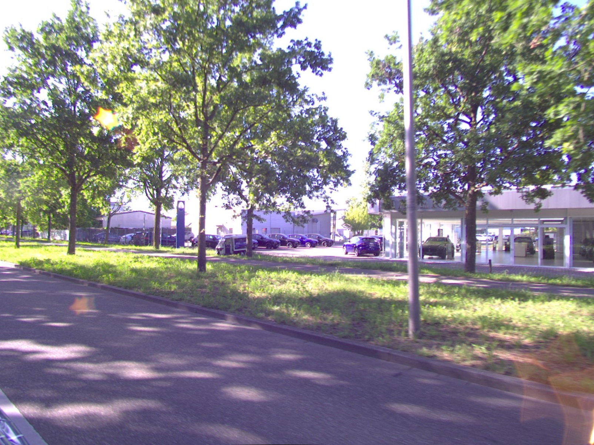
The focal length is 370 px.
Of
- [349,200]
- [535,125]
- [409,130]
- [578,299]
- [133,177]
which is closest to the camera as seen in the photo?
[409,130]

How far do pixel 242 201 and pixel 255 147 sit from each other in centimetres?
958

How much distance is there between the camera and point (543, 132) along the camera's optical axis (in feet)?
38.6

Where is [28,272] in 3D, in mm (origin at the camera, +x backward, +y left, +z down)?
(-14018, 10530, 1915)

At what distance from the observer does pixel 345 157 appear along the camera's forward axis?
41.2 feet

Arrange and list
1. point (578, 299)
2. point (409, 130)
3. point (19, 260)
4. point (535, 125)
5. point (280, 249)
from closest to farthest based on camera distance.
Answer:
point (409, 130) → point (578, 299) → point (535, 125) → point (19, 260) → point (280, 249)

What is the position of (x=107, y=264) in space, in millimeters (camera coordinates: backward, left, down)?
(-14980, 7846, 1704)

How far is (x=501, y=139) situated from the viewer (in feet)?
33.6

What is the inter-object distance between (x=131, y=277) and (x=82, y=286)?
1332 mm

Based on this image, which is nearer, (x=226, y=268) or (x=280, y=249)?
(x=226, y=268)

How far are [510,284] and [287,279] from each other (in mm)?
5886

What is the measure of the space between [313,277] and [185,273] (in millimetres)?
4073

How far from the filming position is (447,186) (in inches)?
585

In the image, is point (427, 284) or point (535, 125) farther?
point (535, 125)

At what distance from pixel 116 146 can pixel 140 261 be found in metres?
5.83

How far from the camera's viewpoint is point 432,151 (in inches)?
535

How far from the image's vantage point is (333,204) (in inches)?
834

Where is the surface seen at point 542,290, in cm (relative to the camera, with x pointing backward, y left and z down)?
(-922, -588, 159)

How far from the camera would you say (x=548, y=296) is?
800 centimetres

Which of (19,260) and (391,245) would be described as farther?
(391,245)

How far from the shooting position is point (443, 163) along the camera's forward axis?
13272 millimetres

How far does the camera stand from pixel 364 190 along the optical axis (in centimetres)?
6630

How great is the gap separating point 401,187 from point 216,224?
43125 mm
